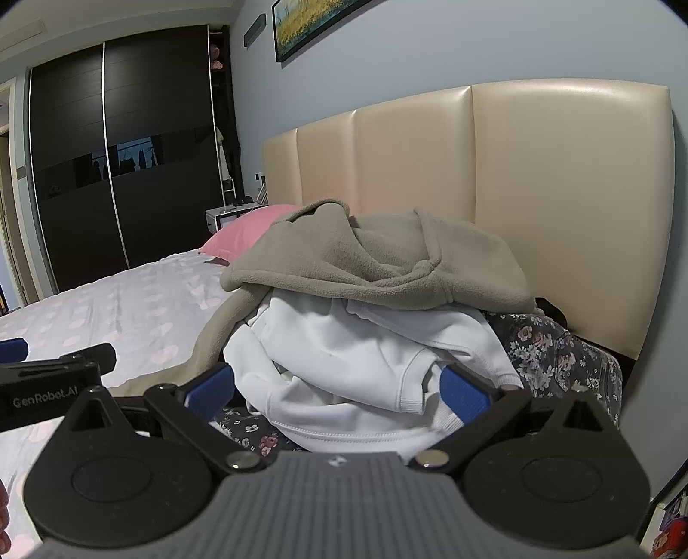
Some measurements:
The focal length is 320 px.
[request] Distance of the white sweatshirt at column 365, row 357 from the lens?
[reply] Estimated at 0.353 m.
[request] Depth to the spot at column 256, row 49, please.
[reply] 1.645 m.
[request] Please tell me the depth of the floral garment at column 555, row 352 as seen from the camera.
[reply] I'd say 0.392 m.
